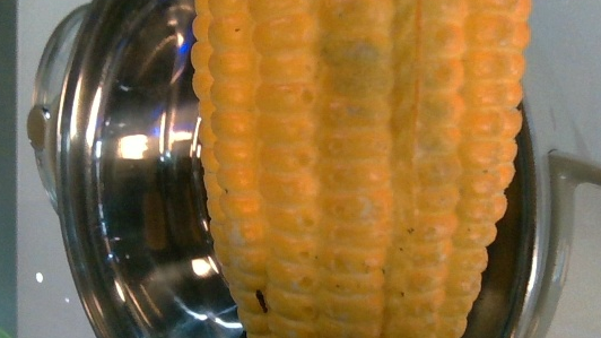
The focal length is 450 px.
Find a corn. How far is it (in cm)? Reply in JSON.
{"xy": [358, 60], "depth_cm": 5.7}
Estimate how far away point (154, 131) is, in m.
0.260
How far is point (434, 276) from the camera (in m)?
0.062
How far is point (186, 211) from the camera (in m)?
0.283
